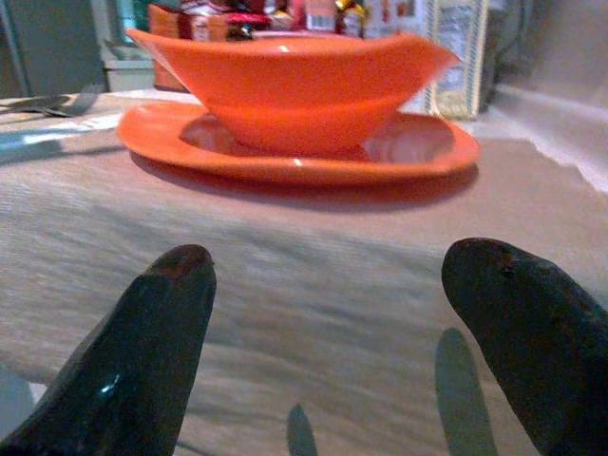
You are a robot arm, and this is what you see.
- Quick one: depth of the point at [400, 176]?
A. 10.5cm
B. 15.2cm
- B
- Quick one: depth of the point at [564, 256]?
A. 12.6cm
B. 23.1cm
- A
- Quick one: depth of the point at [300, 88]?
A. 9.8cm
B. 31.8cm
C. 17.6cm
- C
